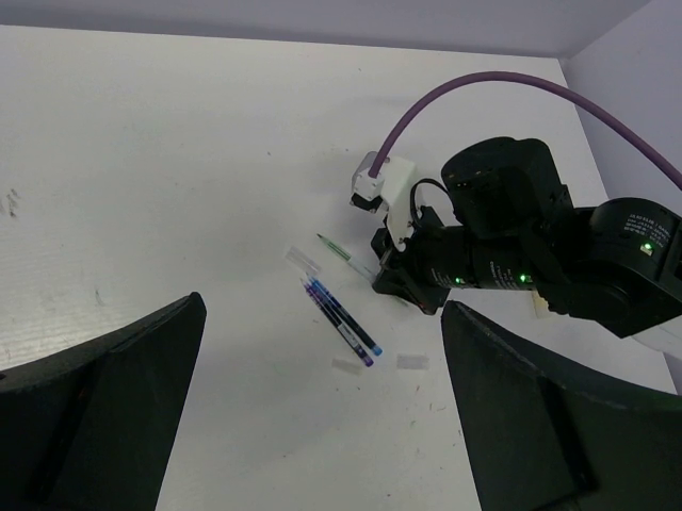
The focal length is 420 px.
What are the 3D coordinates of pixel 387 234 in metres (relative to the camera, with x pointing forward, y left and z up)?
(0.380, -0.044, 0.021)

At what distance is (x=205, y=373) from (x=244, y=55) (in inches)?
14.10

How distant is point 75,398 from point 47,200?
368 millimetres

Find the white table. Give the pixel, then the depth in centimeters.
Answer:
(161, 160), 41.9 centimeters

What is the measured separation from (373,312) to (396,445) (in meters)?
0.149

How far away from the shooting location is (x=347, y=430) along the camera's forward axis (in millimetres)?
441

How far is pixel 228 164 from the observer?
448 millimetres

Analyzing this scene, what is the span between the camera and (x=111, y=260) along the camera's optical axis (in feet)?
1.247

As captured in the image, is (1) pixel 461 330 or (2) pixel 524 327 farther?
(2) pixel 524 327

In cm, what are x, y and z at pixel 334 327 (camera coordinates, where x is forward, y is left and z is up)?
(45.9, 0.6, -7.6)

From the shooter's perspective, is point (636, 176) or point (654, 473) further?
point (636, 176)

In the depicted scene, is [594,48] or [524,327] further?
[594,48]

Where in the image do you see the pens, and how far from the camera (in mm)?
(341, 320), 459 mm

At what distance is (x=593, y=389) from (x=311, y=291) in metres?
0.389

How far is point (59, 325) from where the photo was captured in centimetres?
35.2

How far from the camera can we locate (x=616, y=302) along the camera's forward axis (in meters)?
0.262

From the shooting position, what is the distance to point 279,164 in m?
0.474

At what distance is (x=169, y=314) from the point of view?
0.122 metres

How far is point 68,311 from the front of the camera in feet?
1.173
